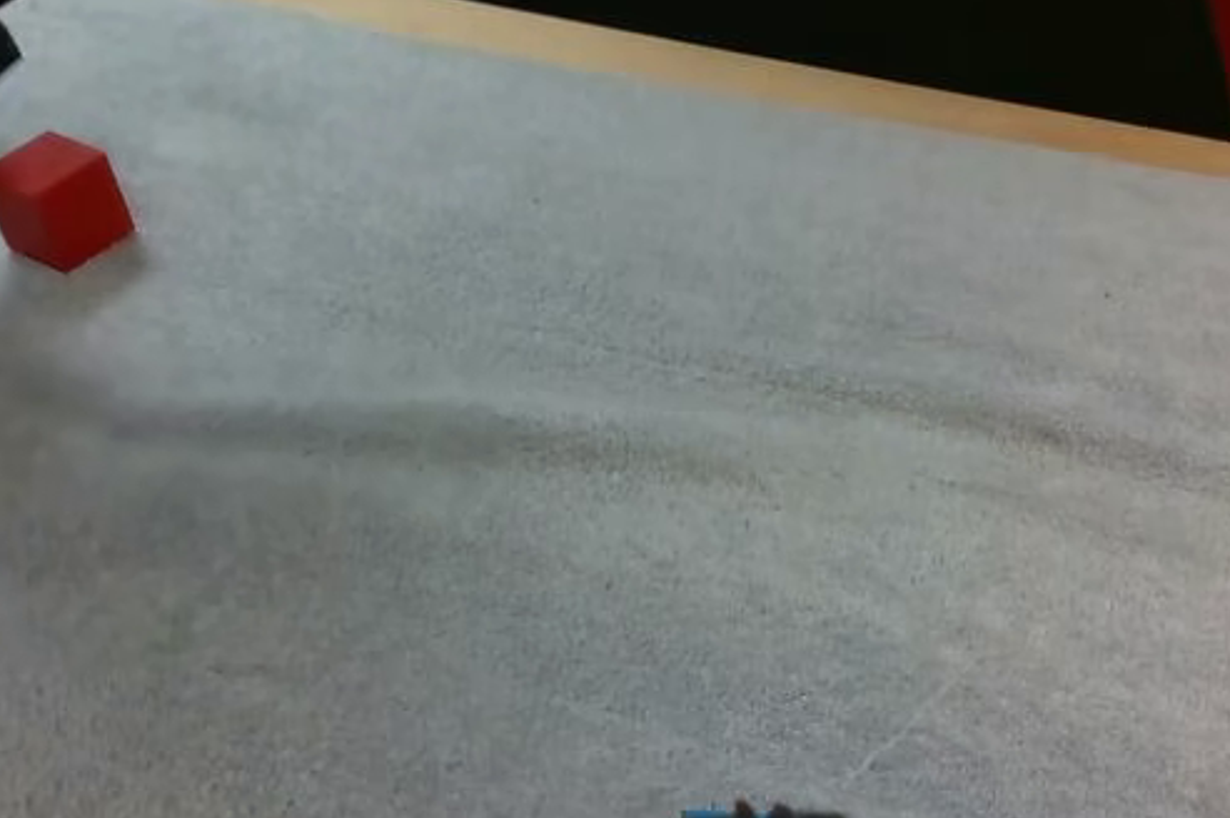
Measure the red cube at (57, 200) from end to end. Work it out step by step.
Actual size ≈ 5.3 cm
Endpoints: (28, 142), (86, 258)
Apparent size = √((86 − 28)² + (258 − 142)²) = 130 px
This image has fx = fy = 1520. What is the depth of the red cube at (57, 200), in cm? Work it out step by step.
Distance from the camera = focal length × actual size ÷ apparent size = 1520 × 5.3 ÷ 130 = 62.0 cm
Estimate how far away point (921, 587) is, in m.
0.48
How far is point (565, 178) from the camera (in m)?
0.67
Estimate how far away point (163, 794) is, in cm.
43.5
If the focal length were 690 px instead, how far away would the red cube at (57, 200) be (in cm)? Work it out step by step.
Distance from the camera = focal length × actual size ÷ apparent size = 690 × 5.3 ÷ 130 = 28.1 cm
